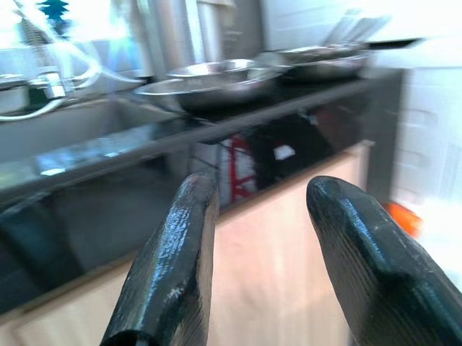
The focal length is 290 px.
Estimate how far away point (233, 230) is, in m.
0.36
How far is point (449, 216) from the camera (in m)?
0.54
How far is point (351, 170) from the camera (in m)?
0.47
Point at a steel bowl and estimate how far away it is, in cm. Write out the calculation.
Position in the image: (258, 83)
Endpoints: (149, 100), (274, 84)
Size in pixels = sqrt((274 - 149)^2 + (100 - 84)^2) = 126 px
Actual size ≈ 15.7 cm
Distance = focal length * actual size / size in pixels = 290 * 15.7 / 126 = 36.1 cm
